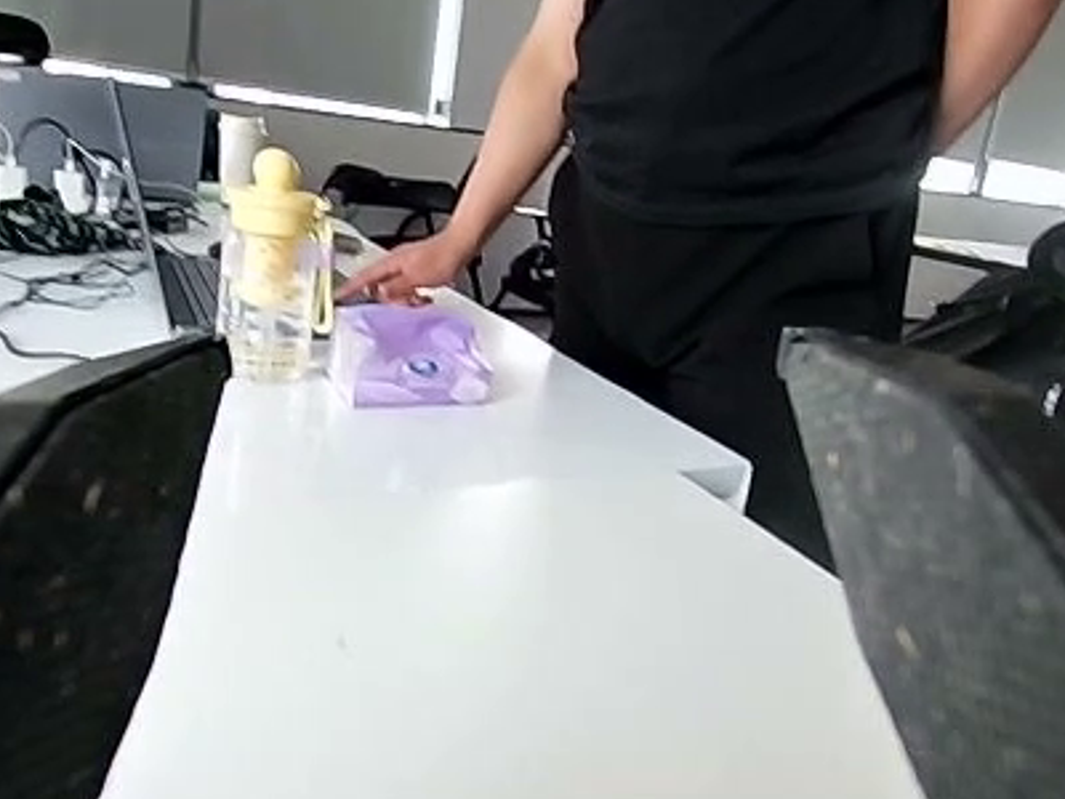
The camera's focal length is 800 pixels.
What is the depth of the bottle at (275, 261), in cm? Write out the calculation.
Actual span ≈ 18.3 cm
Edge pixels: (275, 150), (275, 379)
Span in pixels = 379 − 150 = 229 px
Distance from the camera = focal length × actual span ÷ span in pixels = 800 × 18.3 ÷ 229 = 63.9 cm
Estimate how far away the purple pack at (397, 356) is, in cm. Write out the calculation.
Actual span ≈ 12.2 cm
Edge pixels: (331, 356), (483, 356)
Span in pixels = 483 − 331 = 152 px
Distance from the camera = focal length × actual span ÷ span in pixels = 800 × 12.2 ÷ 152 = 64.2 cm
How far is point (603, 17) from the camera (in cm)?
81.1
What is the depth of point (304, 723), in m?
0.30
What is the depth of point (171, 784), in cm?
27.1
